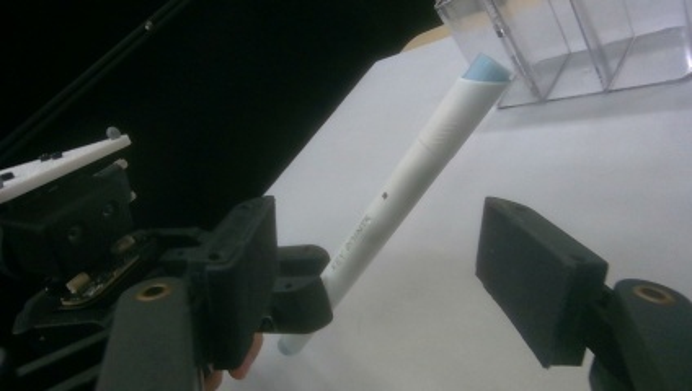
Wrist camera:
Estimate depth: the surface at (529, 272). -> About 78 mm
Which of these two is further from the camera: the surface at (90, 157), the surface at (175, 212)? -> The surface at (175, 212)
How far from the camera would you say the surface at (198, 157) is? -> About 1191 mm
